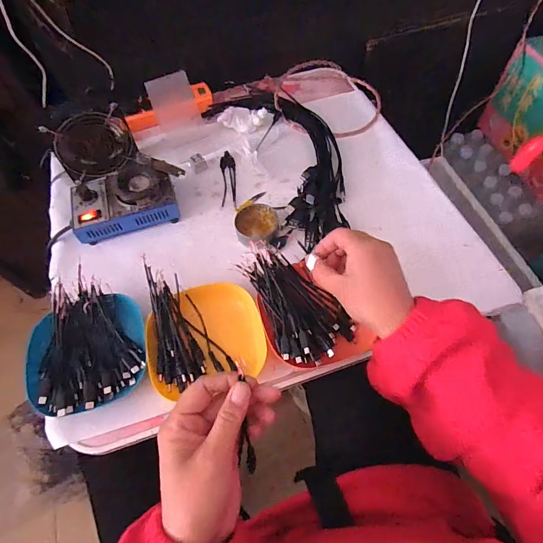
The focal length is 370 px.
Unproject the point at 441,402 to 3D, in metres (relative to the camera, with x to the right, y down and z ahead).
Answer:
(0.154, 0.119, 0.332)

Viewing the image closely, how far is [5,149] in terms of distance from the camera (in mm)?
666

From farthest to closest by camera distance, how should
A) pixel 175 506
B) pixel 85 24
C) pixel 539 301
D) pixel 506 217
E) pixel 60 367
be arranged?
pixel 506 217 > pixel 85 24 > pixel 539 301 > pixel 60 367 > pixel 175 506

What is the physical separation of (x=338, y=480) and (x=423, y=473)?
0.101 m

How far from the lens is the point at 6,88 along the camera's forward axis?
61.6 centimetres

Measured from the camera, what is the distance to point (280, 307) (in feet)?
1.462

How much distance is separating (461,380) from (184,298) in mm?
318

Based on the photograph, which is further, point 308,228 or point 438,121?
point 438,121

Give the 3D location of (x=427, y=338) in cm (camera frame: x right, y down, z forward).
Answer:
(13.2, 5.7, 30.9)

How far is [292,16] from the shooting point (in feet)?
2.416

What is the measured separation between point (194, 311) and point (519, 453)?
0.356 meters

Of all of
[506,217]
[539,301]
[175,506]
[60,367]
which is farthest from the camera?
[506,217]

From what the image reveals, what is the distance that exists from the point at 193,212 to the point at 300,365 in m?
0.300

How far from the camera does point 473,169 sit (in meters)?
0.997

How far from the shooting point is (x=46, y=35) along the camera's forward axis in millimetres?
568

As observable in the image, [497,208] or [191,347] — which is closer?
[191,347]

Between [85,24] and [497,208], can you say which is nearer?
[85,24]

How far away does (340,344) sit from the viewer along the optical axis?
45.3cm

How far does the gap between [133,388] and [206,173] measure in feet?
1.186

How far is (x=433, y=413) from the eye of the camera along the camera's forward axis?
0.343 meters

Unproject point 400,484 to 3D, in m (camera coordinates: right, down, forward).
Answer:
(0.140, 0.232, 0.399)

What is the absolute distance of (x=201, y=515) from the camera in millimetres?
256

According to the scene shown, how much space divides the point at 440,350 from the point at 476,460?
110 mm
